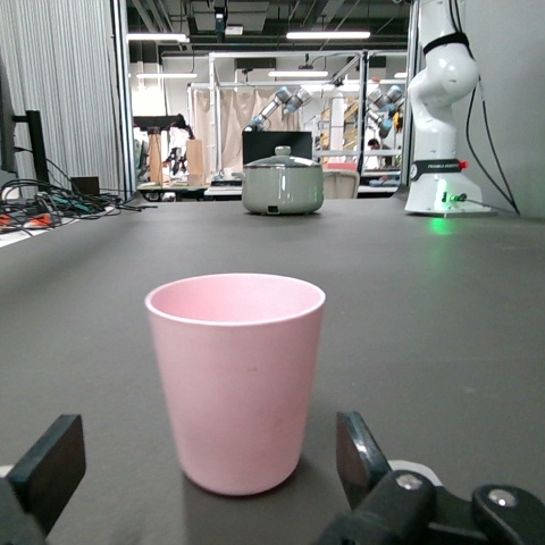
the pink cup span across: 6.2cm.
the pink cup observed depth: 15.5cm.
